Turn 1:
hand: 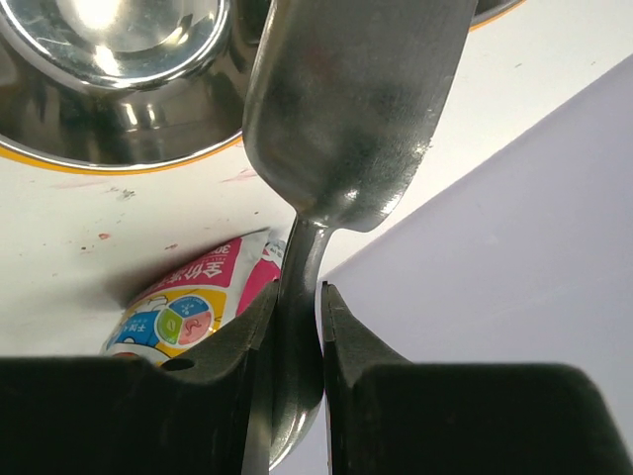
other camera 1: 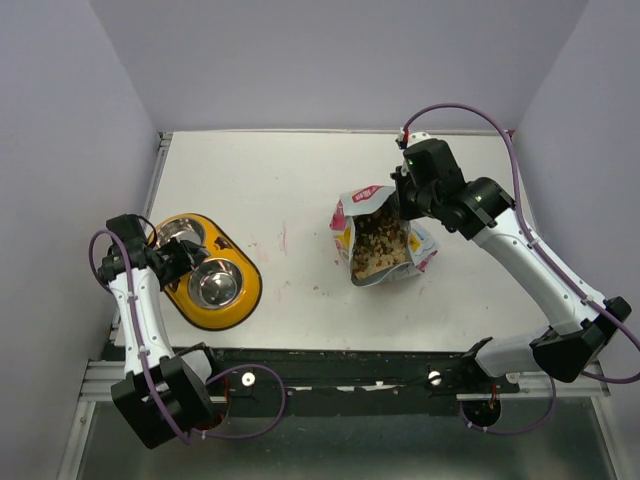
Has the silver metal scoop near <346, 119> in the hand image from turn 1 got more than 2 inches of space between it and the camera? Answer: Yes.
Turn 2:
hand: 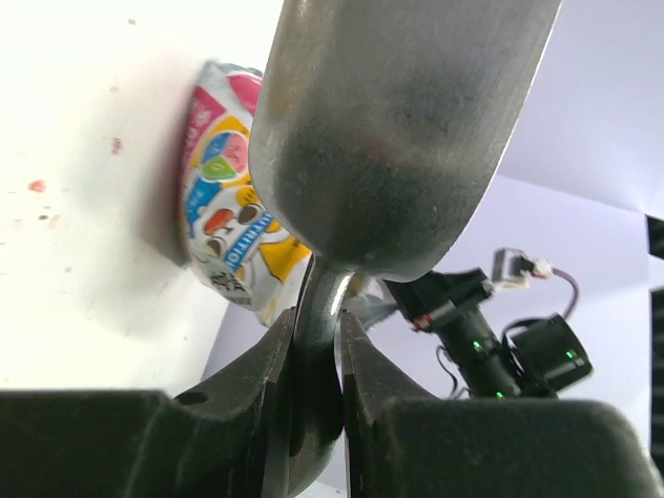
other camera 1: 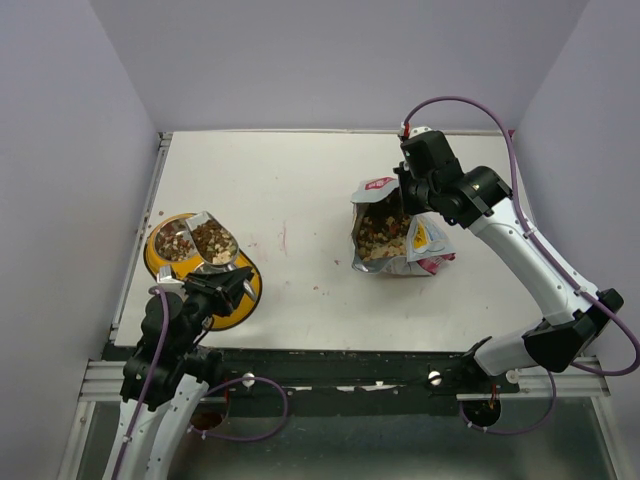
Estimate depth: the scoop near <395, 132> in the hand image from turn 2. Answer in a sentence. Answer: From where the picture was taken, the scoop near <395, 132> in the hand image from turn 2 is about 3.5 inches away.
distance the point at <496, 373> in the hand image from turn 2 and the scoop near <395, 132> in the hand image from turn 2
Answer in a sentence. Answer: A straight line from the point at <496, 373> in the hand image from turn 2 to the scoop near <395, 132> in the hand image from turn 2 would be 17.0 inches long.
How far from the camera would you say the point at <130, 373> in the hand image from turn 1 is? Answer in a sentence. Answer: The depth of the point at <130, 373> in the hand image from turn 1 is 1.3 inches.
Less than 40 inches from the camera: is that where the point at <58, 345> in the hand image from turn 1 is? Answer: Yes.
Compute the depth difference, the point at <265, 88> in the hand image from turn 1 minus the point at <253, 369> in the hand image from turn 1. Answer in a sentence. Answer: Depth-wise, the point at <265, 88> in the hand image from turn 1 exceeds the point at <253, 369> in the hand image from turn 1 by 0.8 inches.
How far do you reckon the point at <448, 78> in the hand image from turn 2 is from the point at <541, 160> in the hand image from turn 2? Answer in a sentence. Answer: Measured point to point, the point at <448, 78> in the hand image from turn 2 and the point at <541, 160> in the hand image from turn 2 are 38.7 inches apart.
